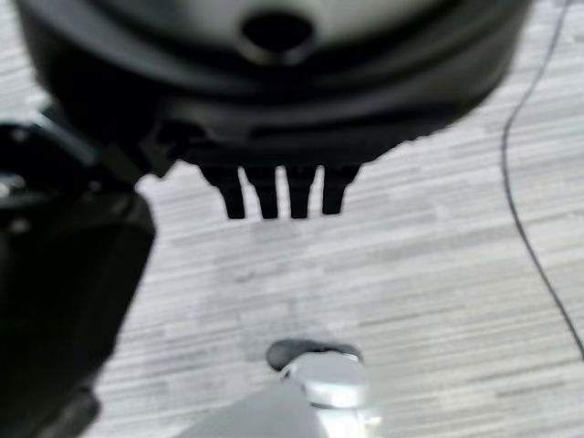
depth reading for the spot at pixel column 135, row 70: 0.046 m
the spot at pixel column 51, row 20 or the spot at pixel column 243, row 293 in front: the spot at pixel column 51, row 20
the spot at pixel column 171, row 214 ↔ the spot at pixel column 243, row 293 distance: 0.269 m
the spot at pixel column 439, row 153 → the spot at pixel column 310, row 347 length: 0.523 m
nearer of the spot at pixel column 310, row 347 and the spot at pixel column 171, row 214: the spot at pixel column 310, row 347
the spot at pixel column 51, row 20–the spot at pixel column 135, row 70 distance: 0.014 m
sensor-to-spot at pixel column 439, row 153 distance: 0.636 m
